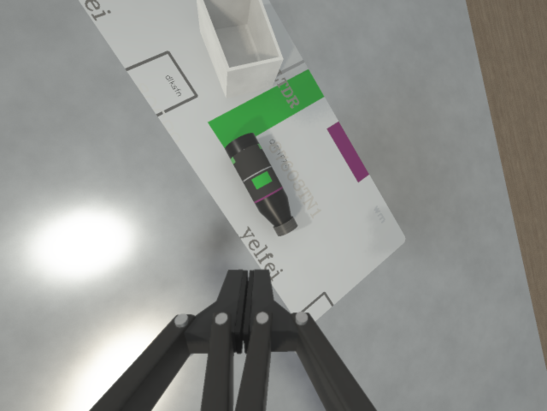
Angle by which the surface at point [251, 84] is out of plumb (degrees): 0°
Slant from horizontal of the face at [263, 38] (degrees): 90°
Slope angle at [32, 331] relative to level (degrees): 0°
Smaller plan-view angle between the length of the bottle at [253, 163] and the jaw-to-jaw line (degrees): 61°
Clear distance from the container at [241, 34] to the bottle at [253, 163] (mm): 64 mm
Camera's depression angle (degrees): 76°
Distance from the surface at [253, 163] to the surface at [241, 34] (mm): 191 mm
